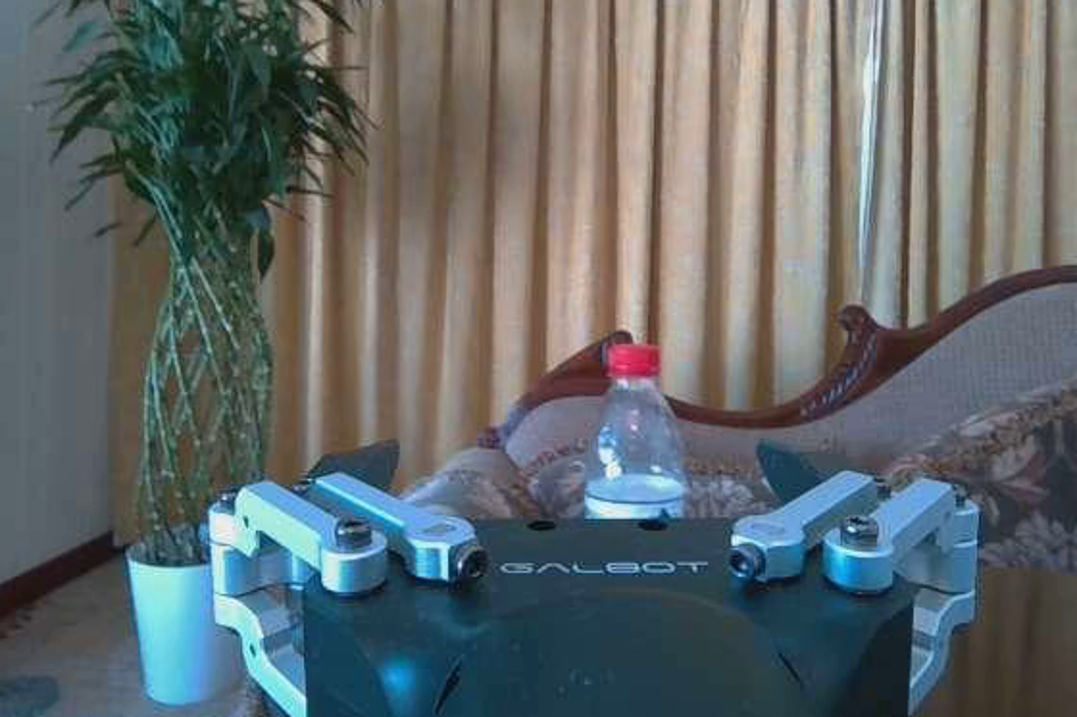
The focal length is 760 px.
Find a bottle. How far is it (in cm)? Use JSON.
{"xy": [637, 435], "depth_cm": 46.6}
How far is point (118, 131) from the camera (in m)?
1.86
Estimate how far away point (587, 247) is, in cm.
242.7
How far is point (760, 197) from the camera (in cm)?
234.9
